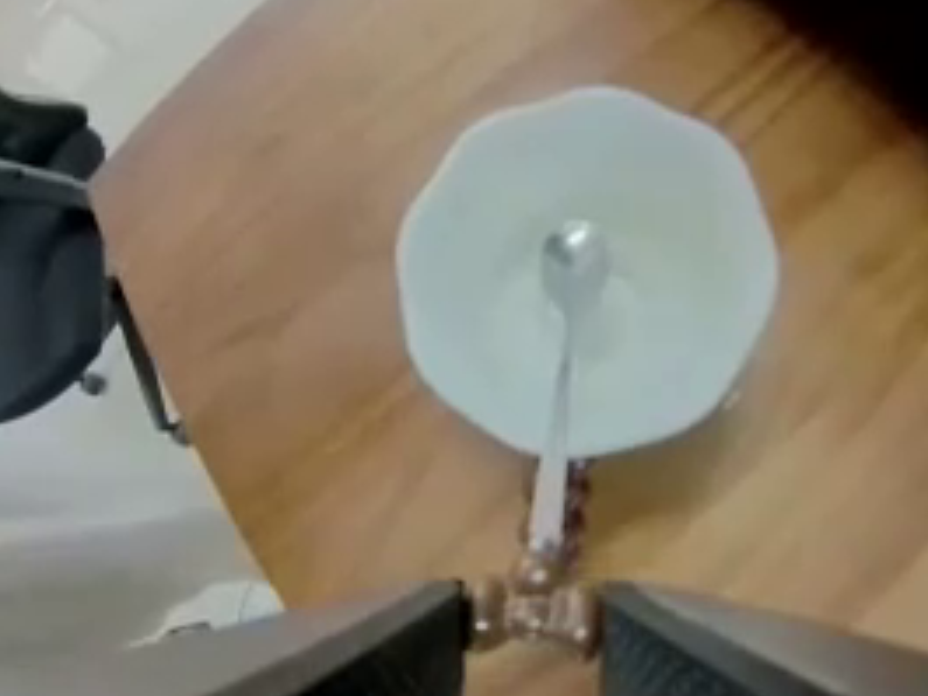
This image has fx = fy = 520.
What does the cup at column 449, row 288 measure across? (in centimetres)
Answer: approximately 10.3 centimetres
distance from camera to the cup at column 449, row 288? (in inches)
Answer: approximately 5.9 inches
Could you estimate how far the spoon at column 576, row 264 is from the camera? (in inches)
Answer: approximately 5.7 inches
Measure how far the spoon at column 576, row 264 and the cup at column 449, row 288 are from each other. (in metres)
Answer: approximately 0.037 metres
